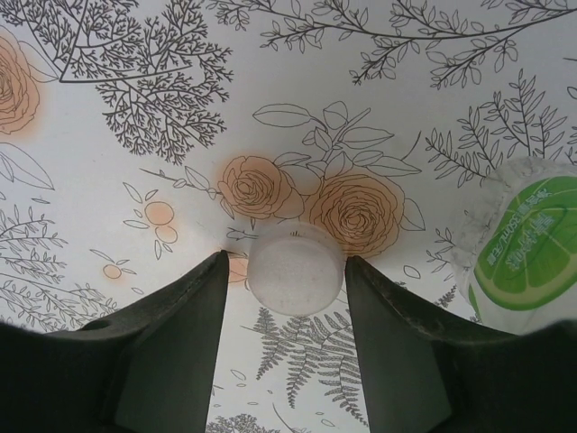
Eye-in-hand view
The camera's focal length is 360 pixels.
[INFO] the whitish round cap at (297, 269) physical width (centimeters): 3.9
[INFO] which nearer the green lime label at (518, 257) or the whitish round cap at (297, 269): green lime label
